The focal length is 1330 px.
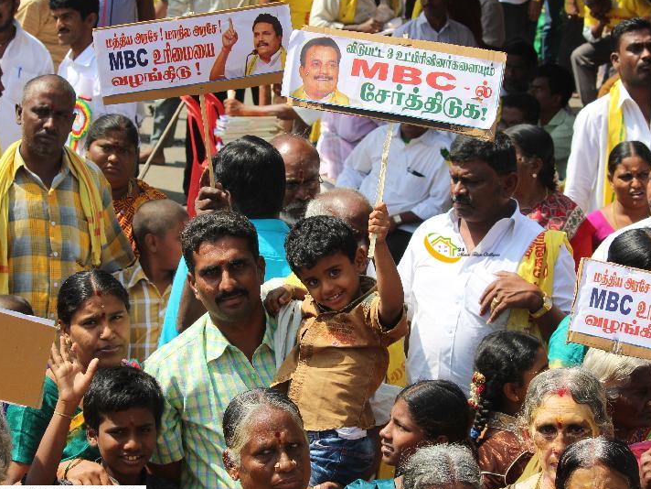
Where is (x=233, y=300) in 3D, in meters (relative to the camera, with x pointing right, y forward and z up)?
(-0.32, 4.68, -0.20)

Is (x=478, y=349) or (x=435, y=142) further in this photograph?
(x=435, y=142)

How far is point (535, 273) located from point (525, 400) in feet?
3.54

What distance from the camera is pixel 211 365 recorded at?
464cm

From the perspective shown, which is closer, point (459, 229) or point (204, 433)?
point (204, 433)

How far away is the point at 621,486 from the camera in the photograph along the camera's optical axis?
3864 mm

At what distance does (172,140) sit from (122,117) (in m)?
5.36

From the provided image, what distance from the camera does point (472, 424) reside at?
194 inches

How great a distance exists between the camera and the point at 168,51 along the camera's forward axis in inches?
241

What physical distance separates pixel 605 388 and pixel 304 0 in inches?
242

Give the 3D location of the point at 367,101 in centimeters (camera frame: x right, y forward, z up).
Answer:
(16, 525, 57)

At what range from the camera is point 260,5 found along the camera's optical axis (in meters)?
6.27

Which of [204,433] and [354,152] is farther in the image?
[354,152]

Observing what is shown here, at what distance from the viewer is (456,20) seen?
392 inches

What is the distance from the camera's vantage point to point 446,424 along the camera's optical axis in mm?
4648

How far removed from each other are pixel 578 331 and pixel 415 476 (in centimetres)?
84

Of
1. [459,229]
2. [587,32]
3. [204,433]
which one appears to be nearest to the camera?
[204,433]

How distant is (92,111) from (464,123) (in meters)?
3.58

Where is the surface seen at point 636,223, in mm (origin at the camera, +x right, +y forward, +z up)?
(1417, 6023, 94)

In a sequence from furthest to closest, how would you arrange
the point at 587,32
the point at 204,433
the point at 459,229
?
the point at 587,32 > the point at 459,229 > the point at 204,433

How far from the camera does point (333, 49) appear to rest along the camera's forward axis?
5.26 metres

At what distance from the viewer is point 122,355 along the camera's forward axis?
4984 mm

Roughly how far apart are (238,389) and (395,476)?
24.4 inches
